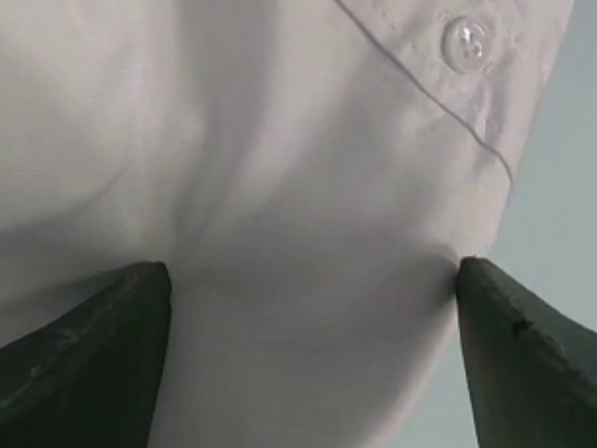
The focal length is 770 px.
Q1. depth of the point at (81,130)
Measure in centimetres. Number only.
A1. 11.6

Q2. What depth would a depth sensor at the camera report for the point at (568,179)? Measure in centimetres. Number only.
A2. 27.5

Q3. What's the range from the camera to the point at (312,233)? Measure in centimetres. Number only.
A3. 14.2

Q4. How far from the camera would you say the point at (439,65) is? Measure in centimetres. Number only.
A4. 15.0

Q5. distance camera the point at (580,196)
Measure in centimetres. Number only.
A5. 28.5

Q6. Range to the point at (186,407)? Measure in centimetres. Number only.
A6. 13.8

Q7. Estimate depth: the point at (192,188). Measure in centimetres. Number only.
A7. 13.2

